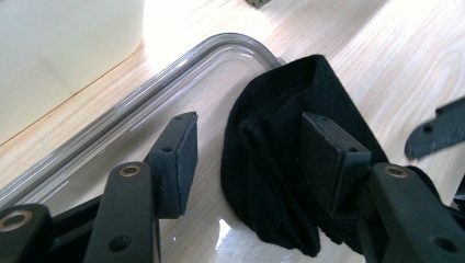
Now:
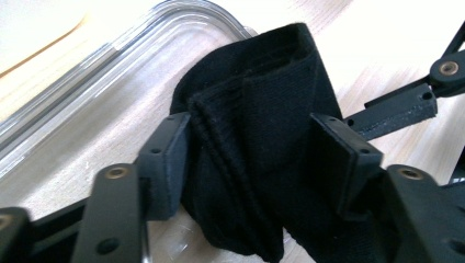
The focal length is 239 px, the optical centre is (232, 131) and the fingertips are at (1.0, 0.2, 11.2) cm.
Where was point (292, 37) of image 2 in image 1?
[313, 65]
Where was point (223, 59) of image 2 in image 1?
[261, 86]
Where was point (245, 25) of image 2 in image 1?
[277, 56]
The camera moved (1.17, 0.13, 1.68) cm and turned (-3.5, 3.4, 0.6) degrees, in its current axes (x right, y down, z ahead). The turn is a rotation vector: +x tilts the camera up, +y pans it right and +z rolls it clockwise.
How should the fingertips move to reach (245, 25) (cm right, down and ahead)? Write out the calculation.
In image 1: (277, 56)
Lens distortion: small
Corrected for the turn = (277, 56) rotated by (3.5, -3.4, -0.6) degrees = (262, 40)
Disparity in x = 262 - 245 = 17 px
Pixels from centre = 262 - 232 = 30 px
Depth = (focal length * move right - pixels from centre * move ahead) / disparity = (239 * 1.17 - 30 * 1.68) / 17 = (279.63 - 50.4) / 17 = 229.23 / 17 = 13.5 cm
Right of the camera = (x - centre x) * depth / focal length = (245 - 232) * 13.5 / 239 = 0.7 cm
Down from the camera = (y - centre y) * depth / focal length = (25 - 131) * 13.5 / 239 = -6.0 cm
Offset = (right, down, depth) - fingertips = (0.7, -6.0, 13.5) - (1.0, 0.2, 11.2) = (-0.3, -6.2, 2.3) cm
Between the fingers? no
